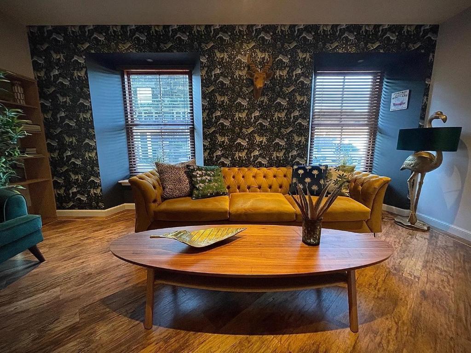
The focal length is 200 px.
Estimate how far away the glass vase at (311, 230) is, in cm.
137.5
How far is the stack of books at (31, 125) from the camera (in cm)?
276.2
